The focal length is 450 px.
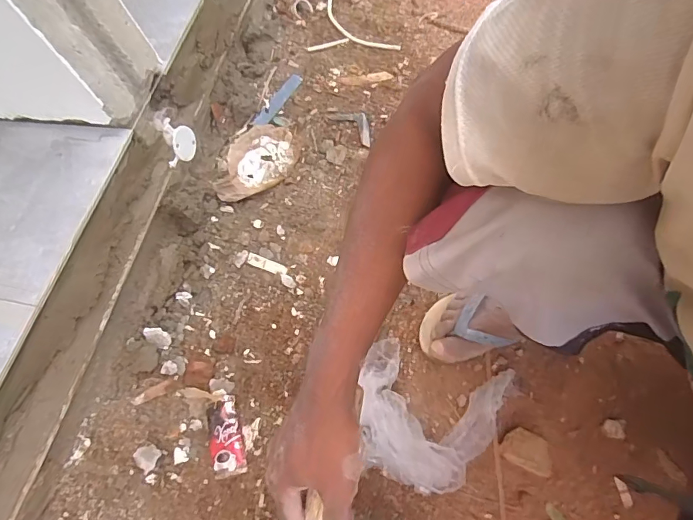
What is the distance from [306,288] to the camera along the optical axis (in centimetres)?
75.7

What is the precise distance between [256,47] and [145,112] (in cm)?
35.0

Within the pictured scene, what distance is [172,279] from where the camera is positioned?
76.5 cm

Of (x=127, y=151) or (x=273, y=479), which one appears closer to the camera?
(x=273, y=479)

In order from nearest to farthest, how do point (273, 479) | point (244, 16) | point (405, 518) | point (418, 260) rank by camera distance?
point (418, 260) → point (273, 479) → point (405, 518) → point (244, 16)

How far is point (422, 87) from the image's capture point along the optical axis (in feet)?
1.023

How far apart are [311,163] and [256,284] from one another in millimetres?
259

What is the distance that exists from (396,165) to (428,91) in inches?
2.12

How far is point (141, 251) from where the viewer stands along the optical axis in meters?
0.808

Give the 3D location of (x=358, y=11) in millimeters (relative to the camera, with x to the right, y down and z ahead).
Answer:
(29, -588, 1056)

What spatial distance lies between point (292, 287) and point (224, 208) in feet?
0.715

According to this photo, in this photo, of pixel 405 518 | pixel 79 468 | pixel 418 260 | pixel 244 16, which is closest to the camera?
pixel 418 260

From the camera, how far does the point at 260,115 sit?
934 millimetres

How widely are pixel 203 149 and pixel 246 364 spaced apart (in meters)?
0.443

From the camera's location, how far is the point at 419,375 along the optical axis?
67.8cm

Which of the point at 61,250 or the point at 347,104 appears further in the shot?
the point at 347,104

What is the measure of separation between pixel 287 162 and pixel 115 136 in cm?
29.6

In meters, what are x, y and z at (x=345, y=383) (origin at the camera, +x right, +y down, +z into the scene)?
(0.000, 0.095, 0.351)

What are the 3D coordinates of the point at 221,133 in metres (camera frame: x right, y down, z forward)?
(-0.258, -0.261, 0.931)

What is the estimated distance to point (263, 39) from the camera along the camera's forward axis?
1.021 m

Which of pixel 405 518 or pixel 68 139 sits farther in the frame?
pixel 68 139

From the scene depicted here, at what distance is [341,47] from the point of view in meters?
1.001

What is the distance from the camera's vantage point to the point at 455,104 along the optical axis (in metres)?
0.269
